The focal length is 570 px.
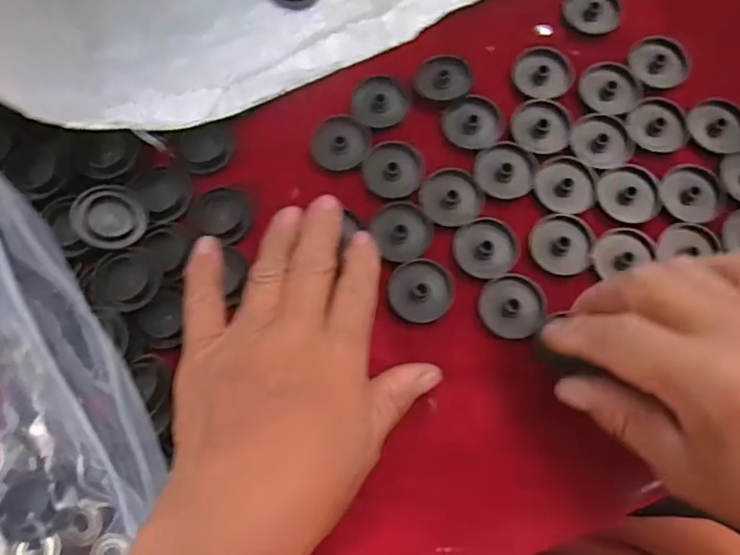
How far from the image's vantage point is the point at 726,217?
11.55 inches

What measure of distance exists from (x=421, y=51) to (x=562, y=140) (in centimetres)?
9.8

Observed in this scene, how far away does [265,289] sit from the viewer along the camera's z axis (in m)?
0.263

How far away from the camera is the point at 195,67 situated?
1.086 feet

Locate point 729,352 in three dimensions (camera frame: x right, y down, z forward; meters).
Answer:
(0.124, 0.026, 0.189)

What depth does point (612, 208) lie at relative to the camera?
11.80 inches

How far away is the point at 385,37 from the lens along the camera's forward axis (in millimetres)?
338

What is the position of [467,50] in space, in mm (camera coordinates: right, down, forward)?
(57, -133, 334)

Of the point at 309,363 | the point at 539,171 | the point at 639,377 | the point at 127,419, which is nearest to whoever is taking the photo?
the point at 639,377

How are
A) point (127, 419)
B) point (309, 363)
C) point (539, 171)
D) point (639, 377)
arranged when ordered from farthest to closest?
point (539, 171) → point (127, 419) → point (309, 363) → point (639, 377)

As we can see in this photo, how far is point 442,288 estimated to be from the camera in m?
0.296

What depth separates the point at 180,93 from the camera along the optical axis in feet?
1.065

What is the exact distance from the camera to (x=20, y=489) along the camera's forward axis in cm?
27.3

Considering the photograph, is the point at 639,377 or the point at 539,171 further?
the point at 539,171

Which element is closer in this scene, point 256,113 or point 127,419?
point 127,419

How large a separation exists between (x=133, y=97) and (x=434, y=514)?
26.5 cm

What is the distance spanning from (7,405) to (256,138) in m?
0.179

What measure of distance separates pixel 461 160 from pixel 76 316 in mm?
209

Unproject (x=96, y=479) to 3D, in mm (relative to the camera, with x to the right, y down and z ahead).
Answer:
(-126, 94, 278)

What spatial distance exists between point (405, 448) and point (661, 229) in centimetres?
17.5

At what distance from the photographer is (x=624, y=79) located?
1.035 feet

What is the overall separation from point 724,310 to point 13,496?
311 millimetres

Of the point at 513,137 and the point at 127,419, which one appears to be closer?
the point at 127,419
